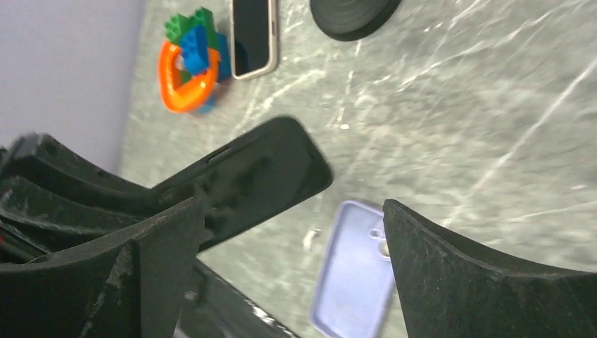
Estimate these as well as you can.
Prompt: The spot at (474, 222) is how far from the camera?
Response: about 26.0 cm

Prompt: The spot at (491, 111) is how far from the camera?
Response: about 25.5 cm

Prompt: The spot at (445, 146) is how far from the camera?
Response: about 27.5 cm

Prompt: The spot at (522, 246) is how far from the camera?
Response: about 24.0 cm

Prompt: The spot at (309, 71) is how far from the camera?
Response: about 36.6 cm

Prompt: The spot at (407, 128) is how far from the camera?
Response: about 29.6 cm

